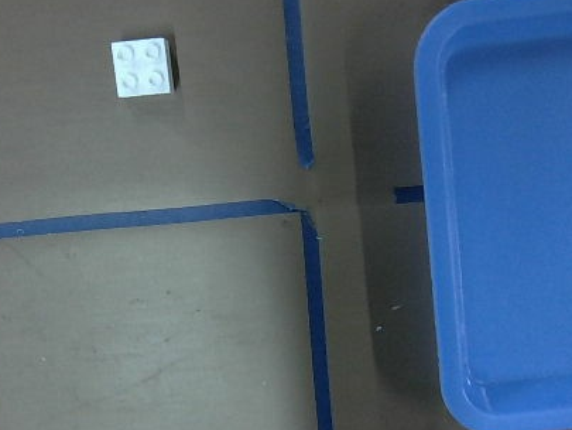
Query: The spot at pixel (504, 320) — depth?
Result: Close to 17.0 inches.
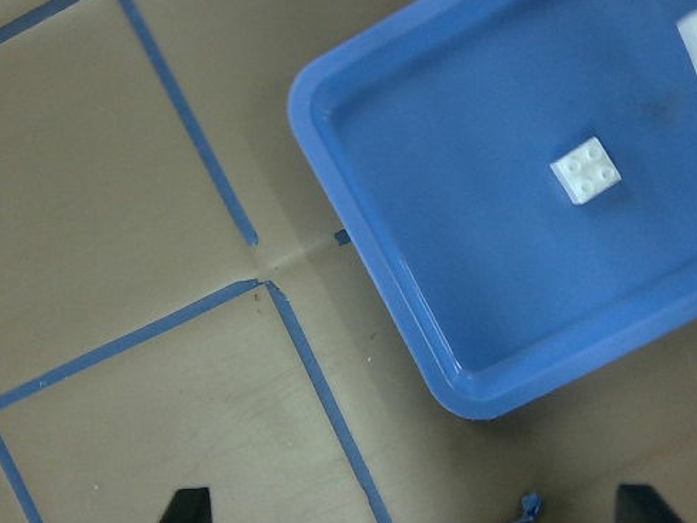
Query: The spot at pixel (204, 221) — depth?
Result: Close to 19.1 inches.
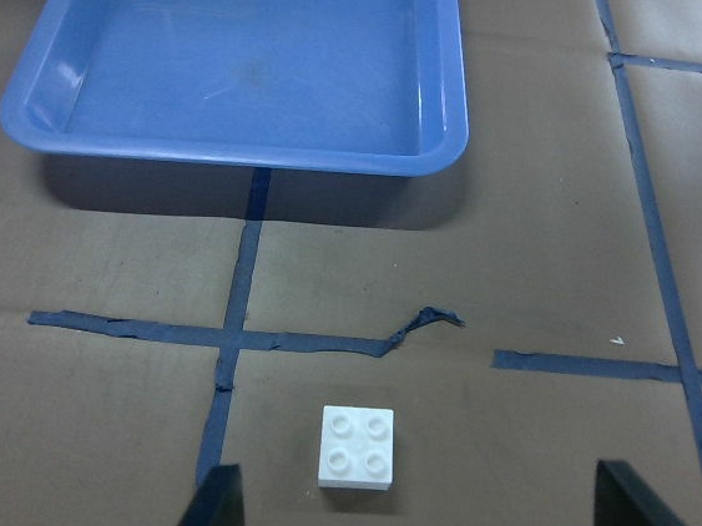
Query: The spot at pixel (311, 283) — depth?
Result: Close to 12.3 inches.
